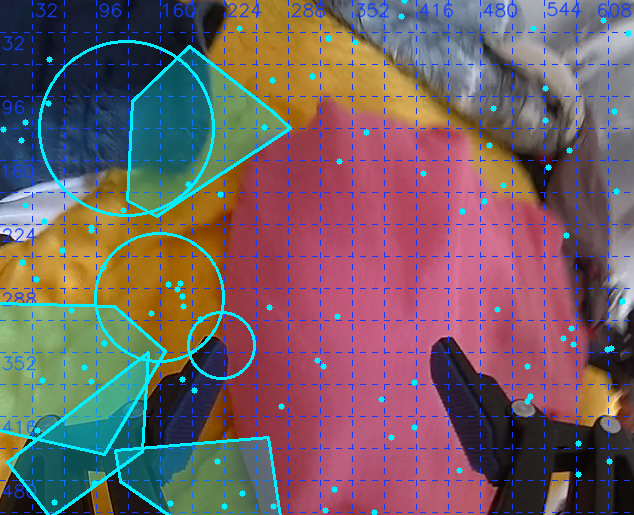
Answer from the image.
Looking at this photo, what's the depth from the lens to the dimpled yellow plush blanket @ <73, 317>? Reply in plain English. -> It's about 11.0 centimeters away.
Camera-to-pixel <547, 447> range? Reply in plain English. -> Pixel <547, 447> sits about 5.1 centimeters away.
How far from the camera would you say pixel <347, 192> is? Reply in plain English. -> 14.0 centimeters or so.
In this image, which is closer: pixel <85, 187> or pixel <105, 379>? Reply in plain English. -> That would be pixel <105, 379>.
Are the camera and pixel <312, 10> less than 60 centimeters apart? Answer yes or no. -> Yes
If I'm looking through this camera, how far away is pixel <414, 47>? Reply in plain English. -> I'd estimate 37.1 centimeters.
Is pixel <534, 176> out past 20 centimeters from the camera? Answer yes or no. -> Yes
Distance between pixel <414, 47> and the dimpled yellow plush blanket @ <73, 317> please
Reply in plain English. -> Somewhere around 47.1 centimeters.
